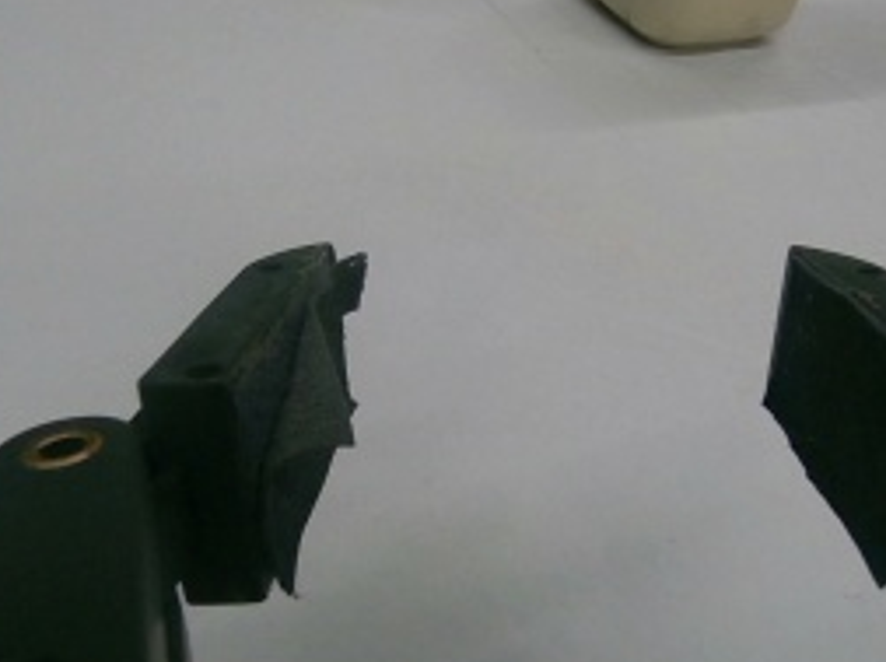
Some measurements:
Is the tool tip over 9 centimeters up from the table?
No
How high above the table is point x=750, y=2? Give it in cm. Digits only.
2.2
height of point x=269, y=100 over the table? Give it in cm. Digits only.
0.0
